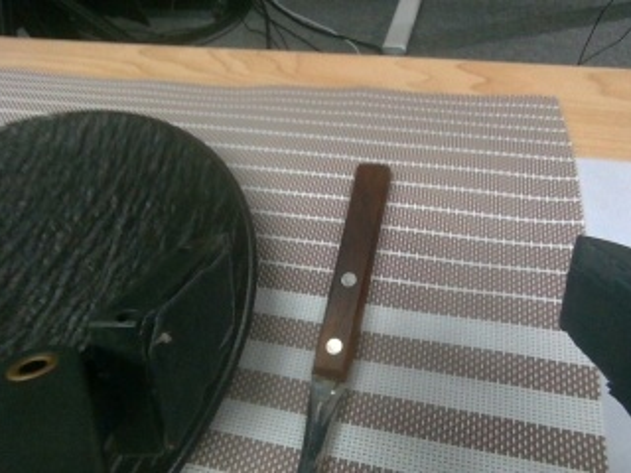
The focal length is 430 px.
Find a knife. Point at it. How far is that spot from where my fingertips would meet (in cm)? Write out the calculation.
Where the fingertips would meet: at (388, 261), depth ~ 11.2 cm
Knife: at (336, 349), depth ~ 15.4 cm
Forward = object depth - fingertip depth = 15.4 - 11.2 = 4.2 cm
Right of the fingertips ~ -1.5 cm
Down from the fingertips ~ 3.4 cm
Straight-line distance = sqrt(forward**2 + right**2 + down**2) = sqrt(4.2**2 + (-1.5)**2 + 3.4**2) = 5.6 cm
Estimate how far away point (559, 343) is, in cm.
15.5
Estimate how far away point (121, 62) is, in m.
0.313
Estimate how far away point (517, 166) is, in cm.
20.3
